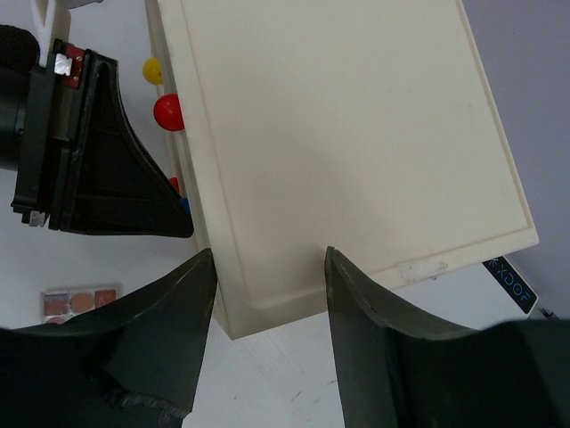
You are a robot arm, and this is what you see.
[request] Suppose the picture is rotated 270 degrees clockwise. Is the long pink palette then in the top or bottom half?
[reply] bottom
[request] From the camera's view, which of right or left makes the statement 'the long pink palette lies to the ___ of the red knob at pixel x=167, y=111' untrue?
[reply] right
